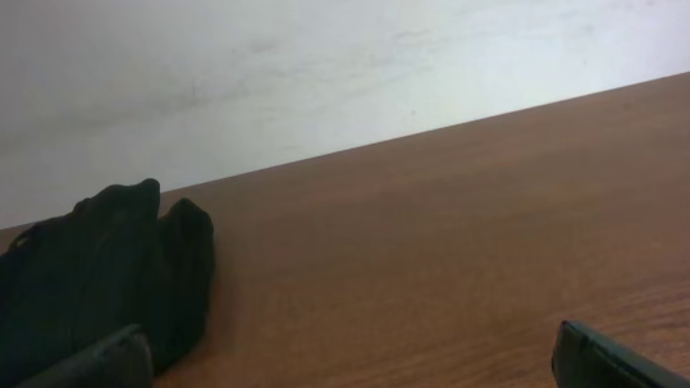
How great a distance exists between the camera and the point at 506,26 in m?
0.568

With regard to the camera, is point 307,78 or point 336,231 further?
point 307,78

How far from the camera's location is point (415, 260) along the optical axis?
37.6cm

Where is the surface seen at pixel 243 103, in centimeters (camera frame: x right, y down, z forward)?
(-14.0, -12.7, 58.5)

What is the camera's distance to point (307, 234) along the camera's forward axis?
1.474ft

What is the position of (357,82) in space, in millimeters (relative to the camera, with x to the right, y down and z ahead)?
(18, -156, 586)

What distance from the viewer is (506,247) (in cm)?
36.6

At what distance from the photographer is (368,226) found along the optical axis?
441mm

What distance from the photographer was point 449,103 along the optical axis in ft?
2.005

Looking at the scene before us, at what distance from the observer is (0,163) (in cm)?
59.6

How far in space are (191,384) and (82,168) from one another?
1.440 ft

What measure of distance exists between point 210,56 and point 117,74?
0.413ft

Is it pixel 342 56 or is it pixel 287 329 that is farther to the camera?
pixel 342 56

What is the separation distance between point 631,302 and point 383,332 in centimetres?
17.9

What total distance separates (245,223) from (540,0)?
490 mm

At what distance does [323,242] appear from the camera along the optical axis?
0.432 meters

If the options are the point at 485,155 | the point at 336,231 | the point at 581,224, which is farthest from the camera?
the point at 485,155

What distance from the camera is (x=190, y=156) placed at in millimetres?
614

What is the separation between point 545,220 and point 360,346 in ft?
0.702

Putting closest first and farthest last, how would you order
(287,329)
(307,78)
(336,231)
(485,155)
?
1. (287,329)
2. (336,231)
3. (485,155)
4. (307,78)

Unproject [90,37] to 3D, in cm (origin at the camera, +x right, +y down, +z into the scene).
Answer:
(-32.3, -19.8, 53.3)

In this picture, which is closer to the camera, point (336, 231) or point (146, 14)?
point (336, 231)

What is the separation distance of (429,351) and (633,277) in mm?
168
